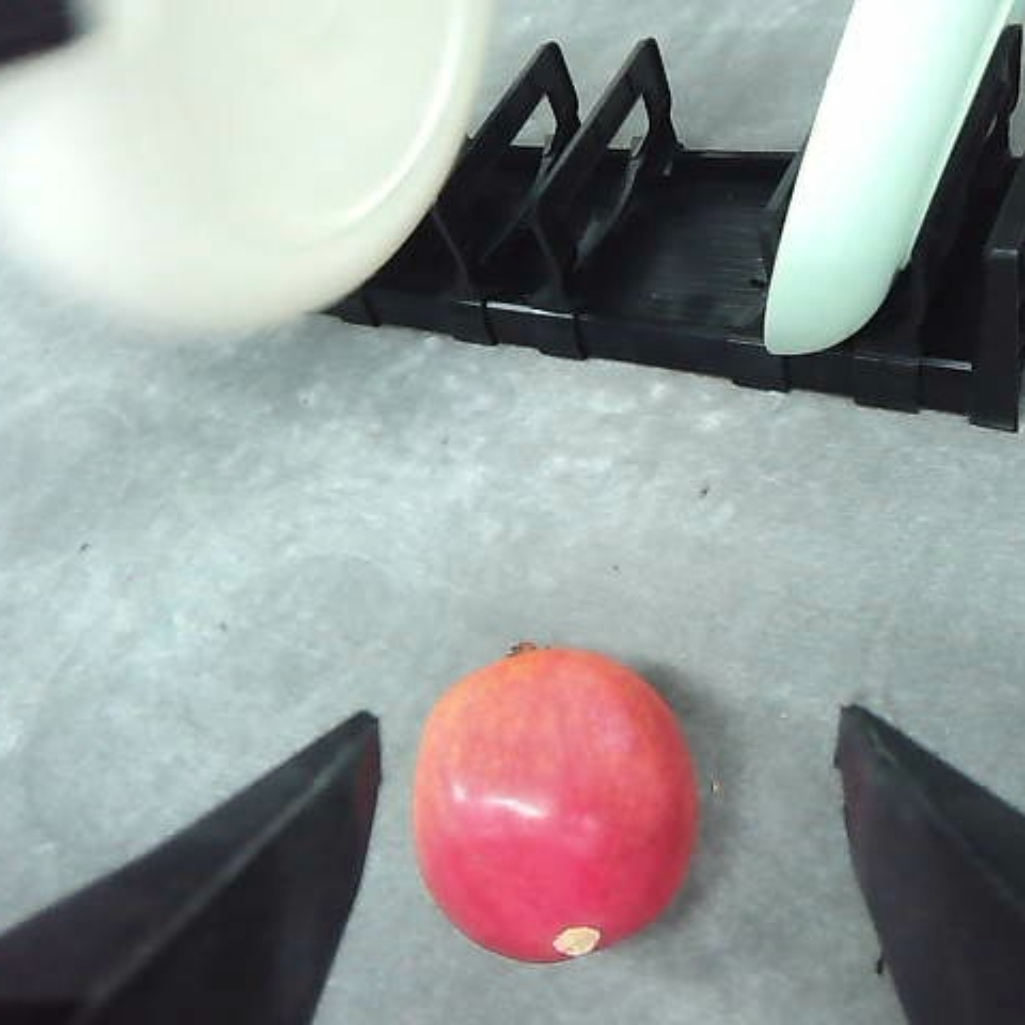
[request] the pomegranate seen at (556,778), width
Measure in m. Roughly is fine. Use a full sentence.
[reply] The span of the pomegranate seen at (556,778) from edge to edge is 0.07 meters.
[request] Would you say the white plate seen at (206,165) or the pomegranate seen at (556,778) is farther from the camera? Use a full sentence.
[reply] Of the white plate seen at (206,165) and the pomegranate seen at (556,778), the one farther from the camera is the white plate.
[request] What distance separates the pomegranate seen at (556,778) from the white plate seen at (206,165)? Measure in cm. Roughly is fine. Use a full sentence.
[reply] The estimated distance from the white plate seen at (206,165) to the pomegranate seen at (556,778) is 19 centimeters.
